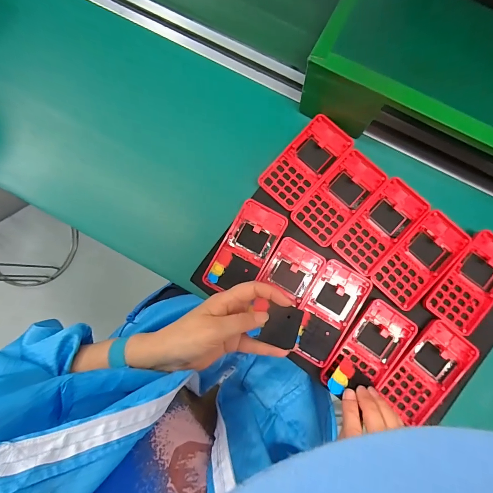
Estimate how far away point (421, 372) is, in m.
0.356
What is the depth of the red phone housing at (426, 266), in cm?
37.5
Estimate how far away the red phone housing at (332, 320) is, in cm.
37.7
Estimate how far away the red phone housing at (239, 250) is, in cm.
38.8
